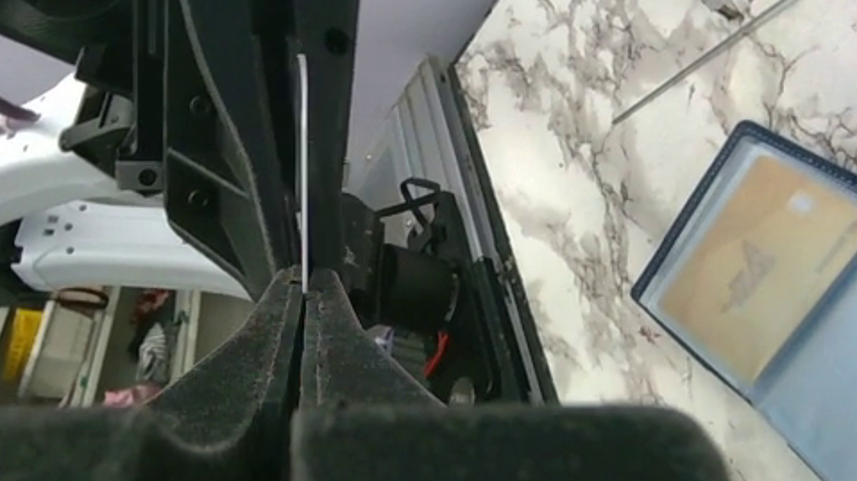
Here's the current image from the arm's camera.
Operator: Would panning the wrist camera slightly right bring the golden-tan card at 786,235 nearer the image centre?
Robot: Yes
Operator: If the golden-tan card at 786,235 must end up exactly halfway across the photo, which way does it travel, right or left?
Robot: Left
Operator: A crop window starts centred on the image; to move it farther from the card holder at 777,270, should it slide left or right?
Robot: Left
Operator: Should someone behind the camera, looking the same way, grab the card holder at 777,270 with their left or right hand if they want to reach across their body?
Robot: Left
